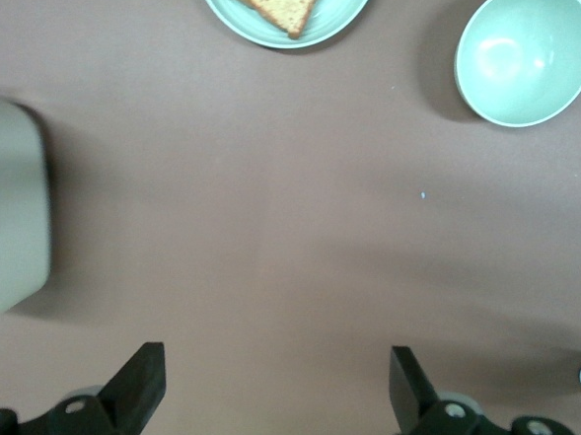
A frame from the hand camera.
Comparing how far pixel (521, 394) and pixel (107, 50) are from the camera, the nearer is pixel (107, 50).
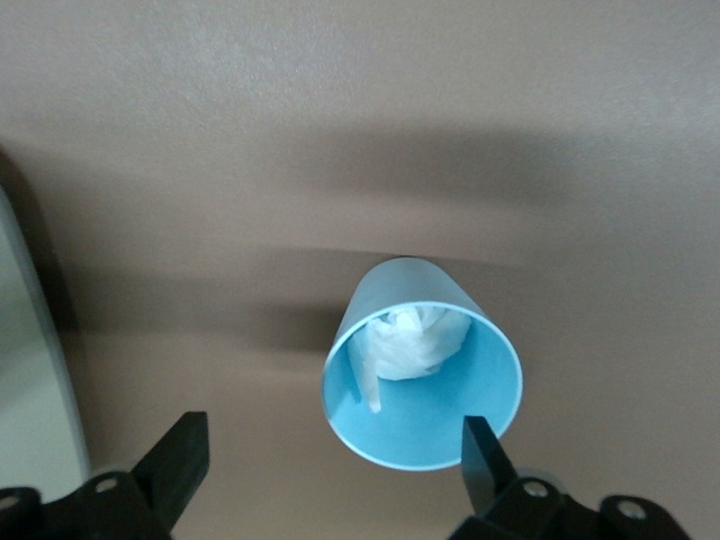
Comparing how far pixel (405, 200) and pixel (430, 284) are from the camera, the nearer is pixel (430, 284).
